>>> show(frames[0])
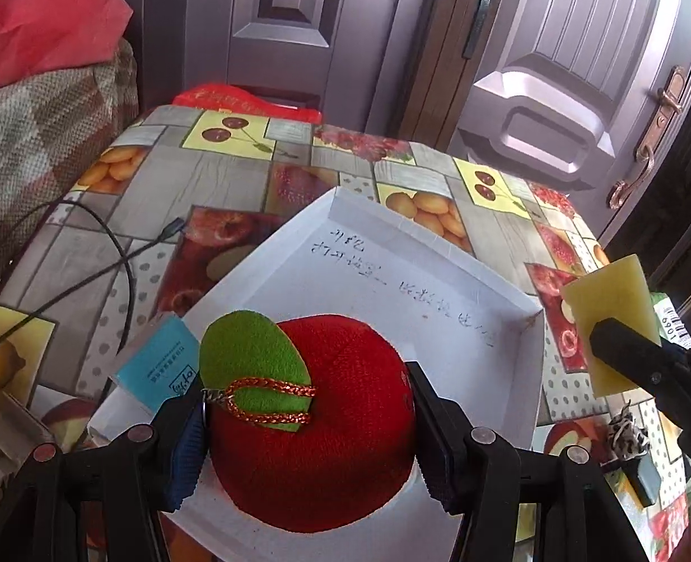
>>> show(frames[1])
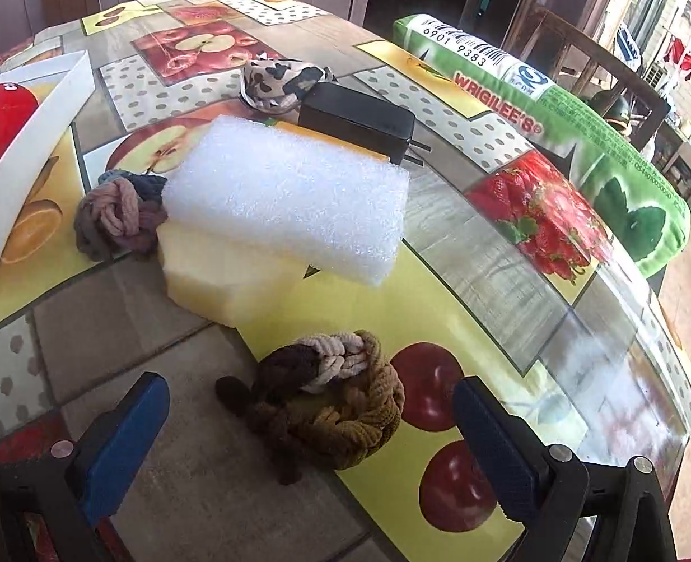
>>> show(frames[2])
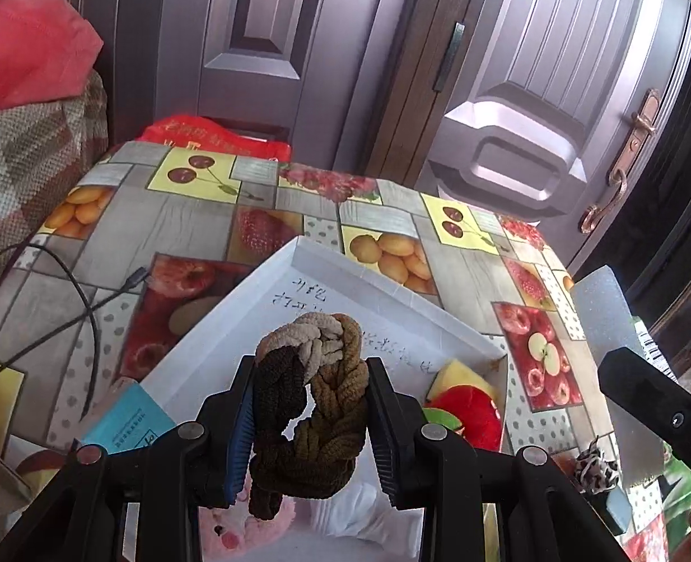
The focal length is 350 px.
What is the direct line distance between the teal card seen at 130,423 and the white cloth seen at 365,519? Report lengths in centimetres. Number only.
15.2
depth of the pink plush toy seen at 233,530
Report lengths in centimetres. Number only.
14.6
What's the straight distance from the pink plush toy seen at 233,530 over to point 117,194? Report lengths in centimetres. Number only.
38.1
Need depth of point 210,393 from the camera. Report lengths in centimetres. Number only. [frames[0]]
8.6
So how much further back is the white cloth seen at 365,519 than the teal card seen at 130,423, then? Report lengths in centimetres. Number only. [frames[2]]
3.0
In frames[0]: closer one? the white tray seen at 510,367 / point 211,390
point 211,390
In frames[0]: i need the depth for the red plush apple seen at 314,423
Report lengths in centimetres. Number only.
8.2
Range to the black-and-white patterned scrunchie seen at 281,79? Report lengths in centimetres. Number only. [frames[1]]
16.8
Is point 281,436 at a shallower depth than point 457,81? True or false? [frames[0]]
true
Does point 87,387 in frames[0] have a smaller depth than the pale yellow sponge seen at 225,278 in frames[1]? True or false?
false
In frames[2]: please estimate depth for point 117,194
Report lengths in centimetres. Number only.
34.3
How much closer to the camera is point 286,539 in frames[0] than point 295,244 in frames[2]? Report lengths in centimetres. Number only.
17.2
